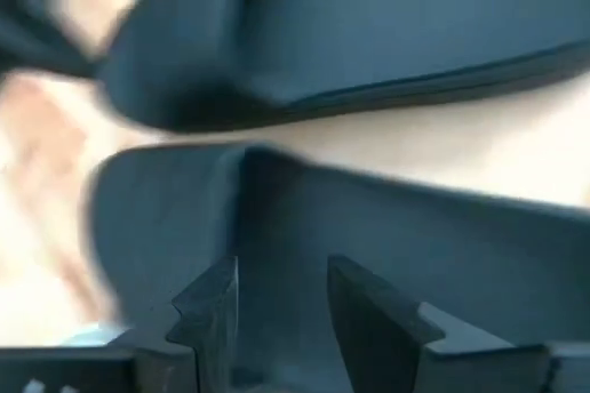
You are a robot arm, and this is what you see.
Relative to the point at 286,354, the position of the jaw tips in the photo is higher.
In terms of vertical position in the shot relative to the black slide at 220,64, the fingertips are further down.
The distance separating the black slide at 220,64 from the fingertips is 9.7 cm.
